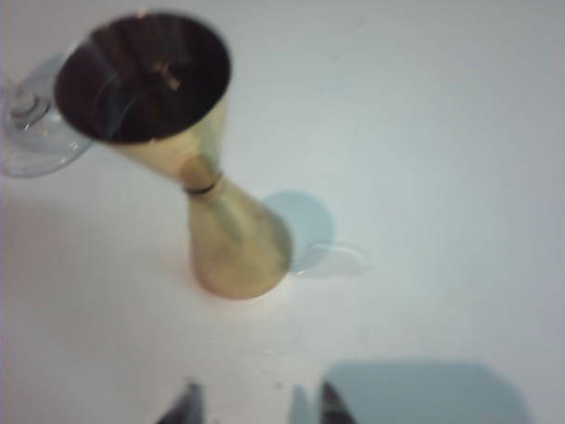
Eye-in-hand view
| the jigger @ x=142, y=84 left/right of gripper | left |
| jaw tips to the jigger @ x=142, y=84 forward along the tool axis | 0.058m |
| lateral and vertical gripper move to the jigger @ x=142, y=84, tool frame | 0.037m to the left / 0.053m up |
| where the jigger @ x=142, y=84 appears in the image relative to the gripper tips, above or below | above |
